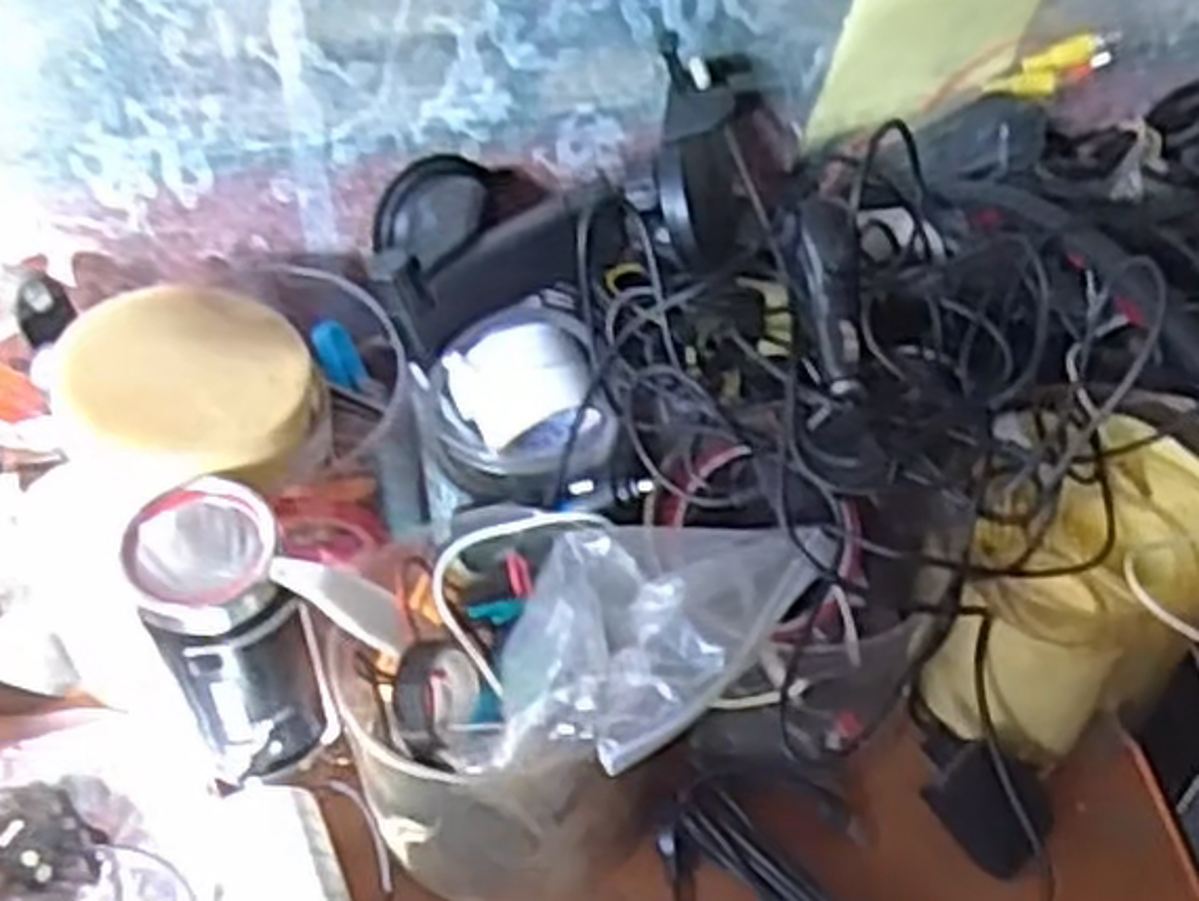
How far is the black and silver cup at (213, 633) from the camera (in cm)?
58.7
